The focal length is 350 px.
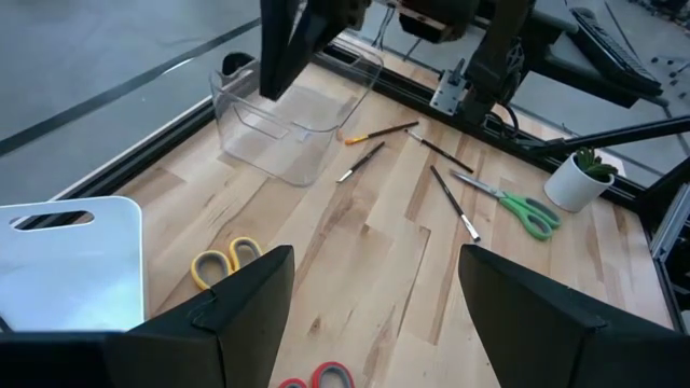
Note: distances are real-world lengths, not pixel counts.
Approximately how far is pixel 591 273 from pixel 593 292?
37mm

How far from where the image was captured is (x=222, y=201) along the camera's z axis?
42.9 centimetres

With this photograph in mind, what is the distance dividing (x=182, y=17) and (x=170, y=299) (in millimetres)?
2625

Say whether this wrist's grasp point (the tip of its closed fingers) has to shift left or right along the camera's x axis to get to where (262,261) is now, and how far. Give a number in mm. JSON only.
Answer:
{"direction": "left", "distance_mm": 33}

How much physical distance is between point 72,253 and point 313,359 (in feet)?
0.821

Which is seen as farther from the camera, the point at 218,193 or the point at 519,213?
the point at 519,213

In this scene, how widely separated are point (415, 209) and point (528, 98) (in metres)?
2.597

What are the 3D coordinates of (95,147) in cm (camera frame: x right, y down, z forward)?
(-109.3, -21.9, 149.5)

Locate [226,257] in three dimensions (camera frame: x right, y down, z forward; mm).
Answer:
(-132, 65, 380)

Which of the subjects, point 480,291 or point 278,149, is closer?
point 480,291

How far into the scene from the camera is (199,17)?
2.430 m

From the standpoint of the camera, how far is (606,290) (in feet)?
1.625

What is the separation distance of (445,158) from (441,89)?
0.195 metres

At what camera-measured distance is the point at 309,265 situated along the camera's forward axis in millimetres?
400

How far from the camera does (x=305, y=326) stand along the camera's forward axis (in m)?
0.354

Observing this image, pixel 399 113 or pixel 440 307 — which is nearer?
pixel 440 307

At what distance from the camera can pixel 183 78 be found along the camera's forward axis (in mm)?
1964

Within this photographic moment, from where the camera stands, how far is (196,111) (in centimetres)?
49.6

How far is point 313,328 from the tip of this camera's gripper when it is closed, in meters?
0.273

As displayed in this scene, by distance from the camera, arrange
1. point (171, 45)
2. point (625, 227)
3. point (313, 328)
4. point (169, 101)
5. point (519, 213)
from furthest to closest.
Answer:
point (171, 45) > point (169, 101) > point (625, 227) > point (519, 213) > point (313, 328)

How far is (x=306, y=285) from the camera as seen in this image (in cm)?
38.4

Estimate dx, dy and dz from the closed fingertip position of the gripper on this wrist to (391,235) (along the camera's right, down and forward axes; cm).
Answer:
(4.8, 3.1, 35.1)

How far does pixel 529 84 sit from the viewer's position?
2.797 meters

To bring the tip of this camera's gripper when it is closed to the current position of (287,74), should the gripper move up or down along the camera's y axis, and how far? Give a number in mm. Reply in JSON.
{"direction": "up", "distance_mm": 93}

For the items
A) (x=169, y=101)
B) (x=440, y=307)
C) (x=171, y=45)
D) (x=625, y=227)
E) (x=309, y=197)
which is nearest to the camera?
(x=440, y=307)

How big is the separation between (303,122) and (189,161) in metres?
0.194

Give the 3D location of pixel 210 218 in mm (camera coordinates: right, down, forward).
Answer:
(-161, 24, 409)
